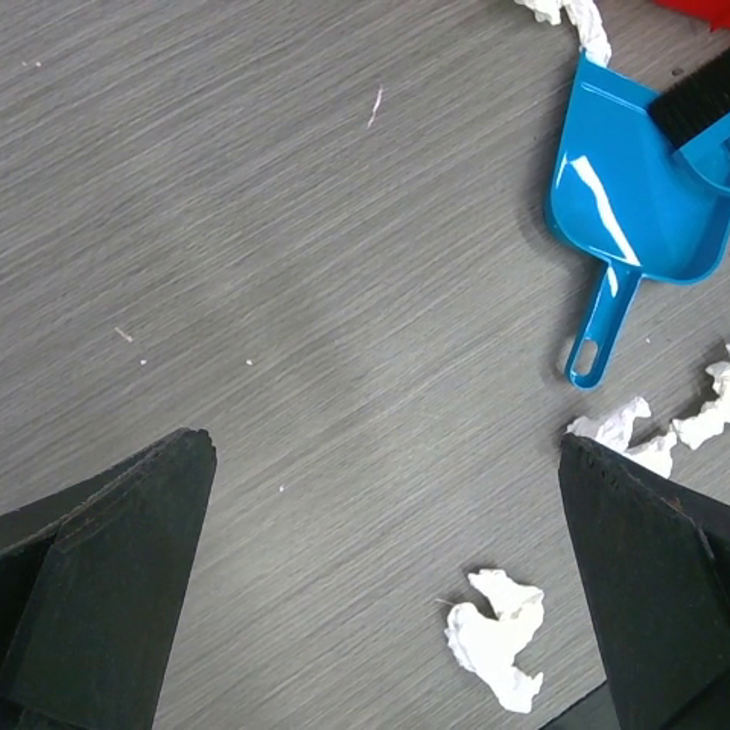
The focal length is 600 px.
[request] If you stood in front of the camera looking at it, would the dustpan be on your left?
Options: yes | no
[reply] yes
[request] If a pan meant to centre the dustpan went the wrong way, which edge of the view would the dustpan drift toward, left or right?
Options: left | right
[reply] right
